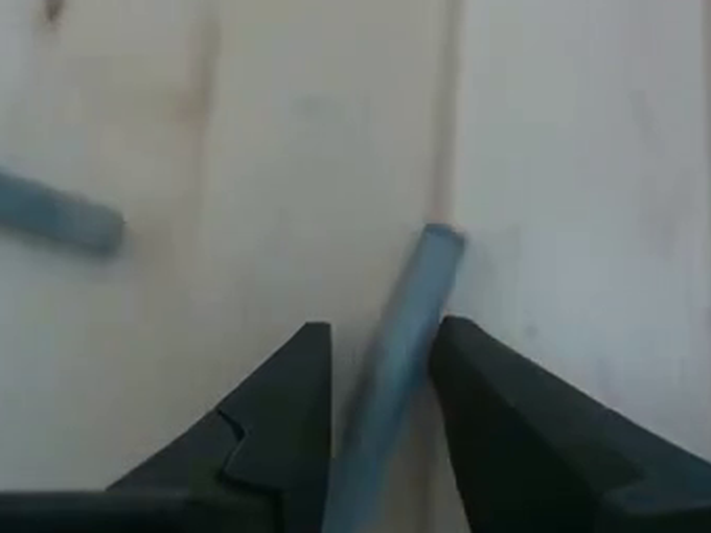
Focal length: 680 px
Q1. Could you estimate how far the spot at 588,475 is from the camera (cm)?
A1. About 6.4 centimeters from the camera.

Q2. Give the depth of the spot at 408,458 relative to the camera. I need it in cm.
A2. Its depth is about 10.0 centimeters.

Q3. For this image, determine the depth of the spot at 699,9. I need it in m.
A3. It's 0.115 meters away.

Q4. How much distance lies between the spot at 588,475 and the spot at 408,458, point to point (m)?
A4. I'd say 0.040 meters.

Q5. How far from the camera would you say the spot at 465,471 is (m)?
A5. Around 0.096 meters.

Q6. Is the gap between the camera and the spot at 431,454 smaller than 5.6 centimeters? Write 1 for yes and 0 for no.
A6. 0

